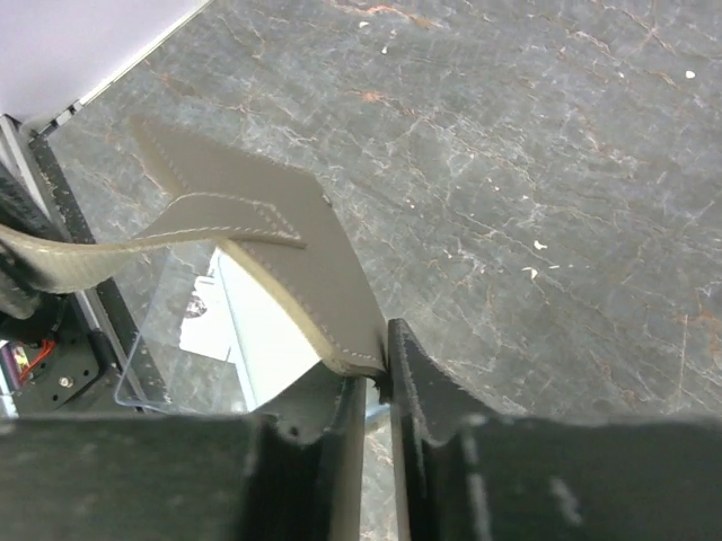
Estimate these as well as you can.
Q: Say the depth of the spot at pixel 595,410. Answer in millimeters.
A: 358 mm
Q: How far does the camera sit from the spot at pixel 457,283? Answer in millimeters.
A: 418 mm
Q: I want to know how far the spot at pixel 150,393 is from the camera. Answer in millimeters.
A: 474 mm
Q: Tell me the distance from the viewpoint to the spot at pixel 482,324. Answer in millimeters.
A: 402 mm
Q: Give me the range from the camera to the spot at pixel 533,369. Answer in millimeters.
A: 380 mm
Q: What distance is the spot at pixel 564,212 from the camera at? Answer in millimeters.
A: 408 mm
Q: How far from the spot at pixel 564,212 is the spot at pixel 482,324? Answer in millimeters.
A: 119 mm
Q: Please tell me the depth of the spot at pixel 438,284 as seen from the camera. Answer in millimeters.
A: 423 mm
